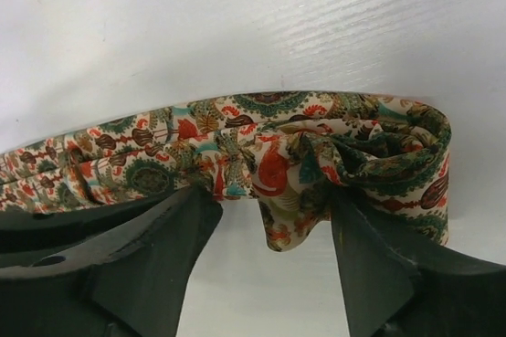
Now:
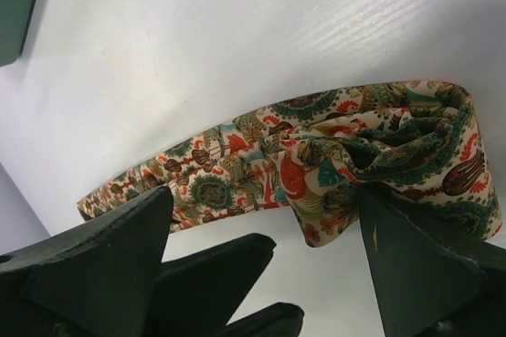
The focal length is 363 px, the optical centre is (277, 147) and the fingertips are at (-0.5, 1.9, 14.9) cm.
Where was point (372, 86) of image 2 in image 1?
[343, 94]
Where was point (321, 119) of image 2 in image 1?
[286, 119]
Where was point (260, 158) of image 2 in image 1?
[213, 149]
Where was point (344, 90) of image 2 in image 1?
[315, 94]
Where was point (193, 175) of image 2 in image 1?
[131, 157]
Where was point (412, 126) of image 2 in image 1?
[382, 139]
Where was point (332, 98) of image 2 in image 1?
[301, 99]
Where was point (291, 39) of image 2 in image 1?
[269, 33]
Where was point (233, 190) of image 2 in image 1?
[177, 178]
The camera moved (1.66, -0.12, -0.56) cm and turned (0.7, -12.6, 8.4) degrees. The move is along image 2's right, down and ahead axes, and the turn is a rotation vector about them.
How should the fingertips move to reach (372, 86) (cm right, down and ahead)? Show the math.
Same point in image 1: (343, 94)
Lens distortion: small
Without the rotation = (343, 94) rotated by (-0.7, 12.6, -8.4) degrees = (421, 79)
Parallax in x = 421 - 372 = 49 px
Pixels from centre = 421 - 277 = 144 px
Depth = (focal length * move right - pixels from centre * move ahead) / parallax = (363 * 1.66 - 144 * (-0.56)) / 49 = (602.58 - (-80.64)) / 49 = 683.22 / 49 = 13.9 cm
Right of the camera = (x - centre x) * depth / focal length = (372 - 277) * 13.9 / 363 = 3.6 cm
Down from the camera = (y - centre y) * depth / focal length = (86 - 147) * 13.9 / 363 = -2.3 cm
From the fingertips = (right, down, depth) - fingertips = (3.6, -2.3, 13.9) - (-0.5, 1.9, 14.9) = (4.1, -4.2, -1.0) cm
Between the fingers? no
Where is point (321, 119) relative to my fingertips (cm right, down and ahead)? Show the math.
Same point in image 1: (286, 119)
Lens distortion: small
Without the rotation = (286, 119) rotated by (-0.7, 12.6, -8.4) degrees = (363, 116)
Parallax in x = 363 - 321 = 42 px
Pixels from centre = 363 - 277 = 86 px
Depth = (focal length * move right - pixels from centre * move ahead) / parallax = (363 * 1.66 - 86 * (-0.56)) / 42 = (602.58 - (-48.16)) / 42 = 650.74 / 42 = 15.5 cm
Right of the camera = (x - centre x) * depth / focal length = (321 - 277) * 15.5 / 363 = 1.9 cm
Down from the camera = (y - centre y) * depth / focal length = (119 - 147) * 15.5 / 363 = -1.2 cm
From the fingertips = (right, down, depth) - fingertips = (1.9, -1.2, 15.5) - (-0.5, 1.9, 14.9) = (2.4, -3.1, 0.6) cm
Between the fingers? no
